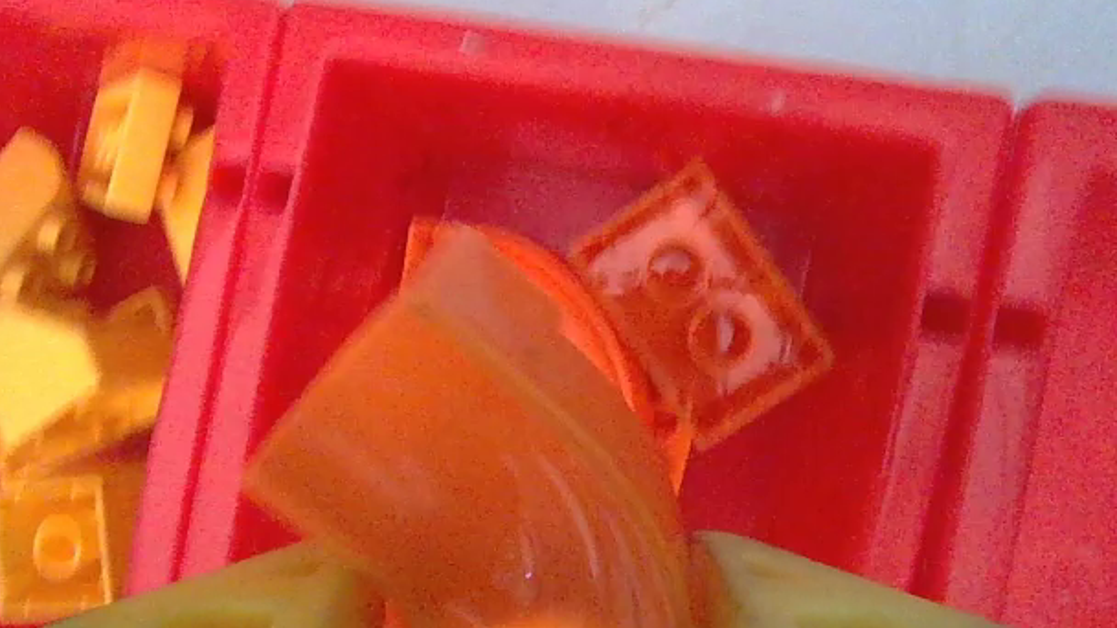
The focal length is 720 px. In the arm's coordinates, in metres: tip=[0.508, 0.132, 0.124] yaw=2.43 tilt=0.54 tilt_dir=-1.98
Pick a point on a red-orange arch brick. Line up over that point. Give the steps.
Red-orange arch brick: pixel (476, 439)
Where the gripper would land: (536, 566)
Error right in the picture ≈ -0.002 m
Error up in the picture ≈ 0.019 m
Picture right, in the arm's axes = (cos(yaw), sin(yaw)) = (cos(2.43), sin(2.43)) = (-0.757, 0.653)
Picture up, in the arm's axes = (-sin(yaw), cos(yaw)) = (-0.653, -0.757)
Move = error right × picture right + error up × picture up = -0.002 × (-0.757, 0.653) + 0.019 × (-0.653, -0.757) = (-0.011, -0.016) m
Goal = tip + move = (0.508, 0.132) + (-0.011, -0.016) = (0.497, 0.116) m
Distance to move = √((-0.011)² + (-0.016)²) = 0.019 m
Lined up to begin with (within 0.02 m)? 0.019 < 0.02, so yes
